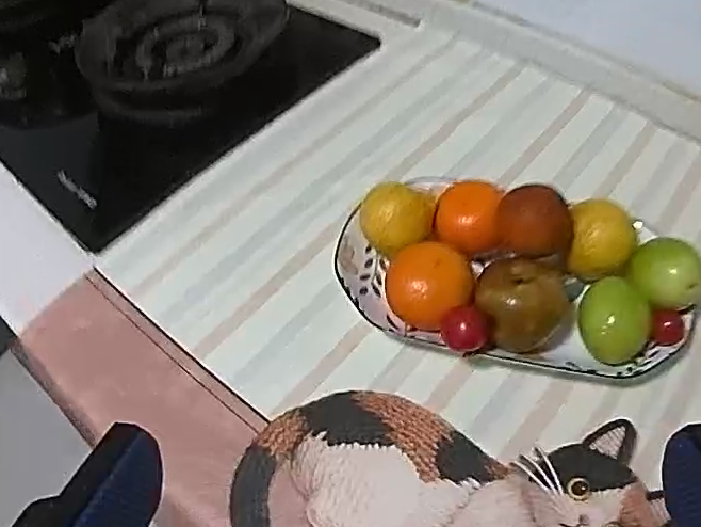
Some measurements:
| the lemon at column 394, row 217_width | 0.053 m |
